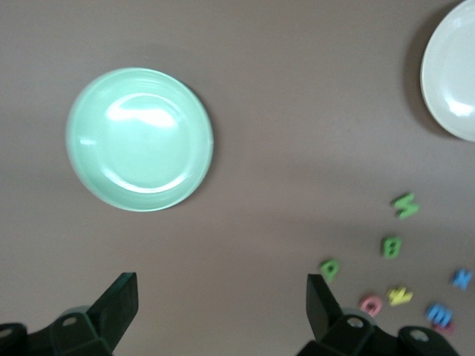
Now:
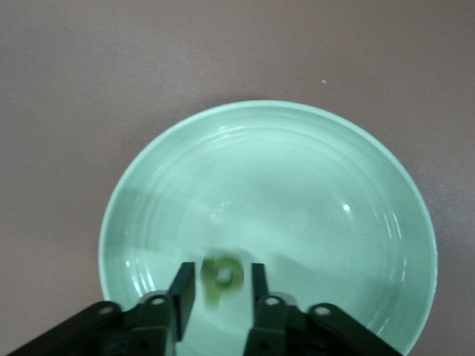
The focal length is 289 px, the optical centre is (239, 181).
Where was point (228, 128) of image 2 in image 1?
[109, 87]
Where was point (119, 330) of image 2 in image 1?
on the gripper
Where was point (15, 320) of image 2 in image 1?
[44, 211]
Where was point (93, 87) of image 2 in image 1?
[47, 88]
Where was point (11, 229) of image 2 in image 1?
[29, 166]
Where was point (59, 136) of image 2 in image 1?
[38, 114]
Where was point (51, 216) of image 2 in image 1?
[46, 154]
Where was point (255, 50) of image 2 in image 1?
[112, 51]
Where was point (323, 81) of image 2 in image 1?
[145, 56]
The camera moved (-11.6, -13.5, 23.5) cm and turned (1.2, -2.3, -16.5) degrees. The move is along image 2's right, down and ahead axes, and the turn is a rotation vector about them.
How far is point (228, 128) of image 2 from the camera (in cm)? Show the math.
Match in image 1: (109, 87)
Lens distortion: small
Corrected for the turn = (109, 87) rotated by (-1.2, 2.3, 16.5) degrees = (154, 64)
Parallax in x = 154 - 228 = -74 px
Pixels from centre = 154 - 239 = -85 px
Depth = (focal length × move right - pixels from centre × move ahead) / parallax = (289 × (-11.6) - (-85) × 23.5) / (-74) = (-3352.4 - (-1997.5)) / (-74) = -1354.9 / (-74) = 18.3 cm
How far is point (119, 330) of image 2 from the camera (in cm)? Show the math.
Match in image 1: it moves with the camera, so can't triangulate
Depth by eye ≈ 10.6 cm
